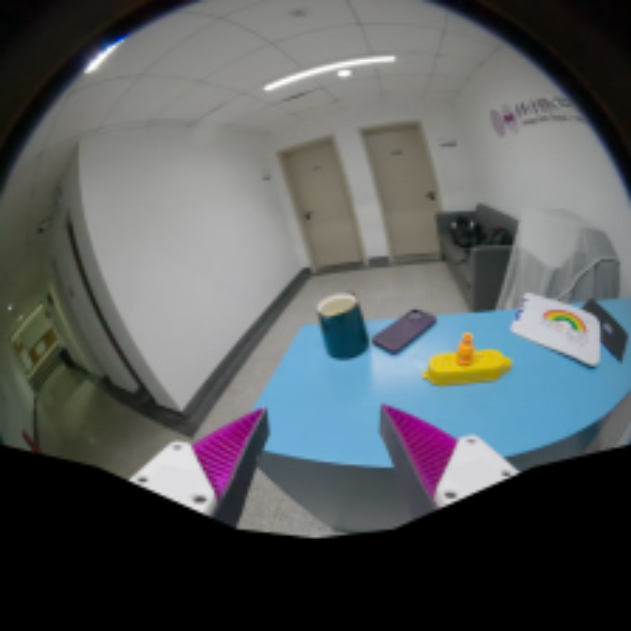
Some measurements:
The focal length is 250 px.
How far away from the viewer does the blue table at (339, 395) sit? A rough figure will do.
~44cm
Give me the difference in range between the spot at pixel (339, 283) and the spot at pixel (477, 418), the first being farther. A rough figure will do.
~300cm
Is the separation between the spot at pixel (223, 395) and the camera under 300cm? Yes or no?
Yes
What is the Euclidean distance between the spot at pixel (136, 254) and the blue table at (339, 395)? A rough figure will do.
~172cm
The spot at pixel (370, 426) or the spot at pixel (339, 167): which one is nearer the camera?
The spot at pixel (370, 426)
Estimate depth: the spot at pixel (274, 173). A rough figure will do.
~333cm
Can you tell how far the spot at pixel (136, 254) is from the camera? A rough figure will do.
~137cm
